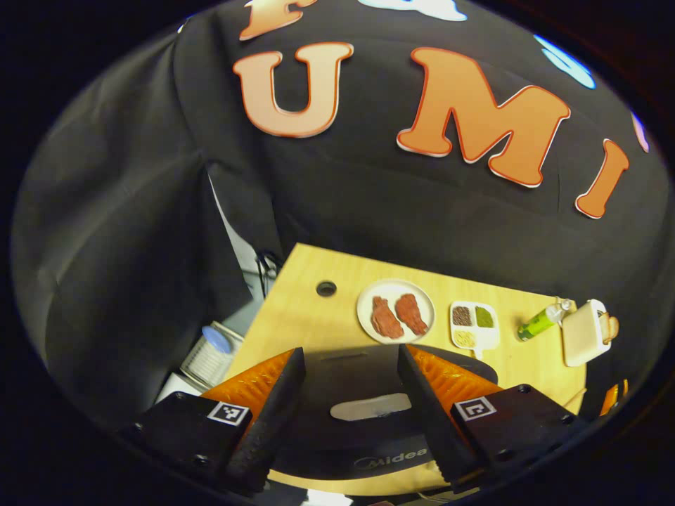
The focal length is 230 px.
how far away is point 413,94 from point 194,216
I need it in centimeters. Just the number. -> 79.1
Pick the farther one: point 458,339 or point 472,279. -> point 472,279
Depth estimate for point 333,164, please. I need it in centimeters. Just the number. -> 52.7
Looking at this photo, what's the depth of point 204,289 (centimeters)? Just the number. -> 90.7
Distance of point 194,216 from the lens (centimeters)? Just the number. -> 68.9
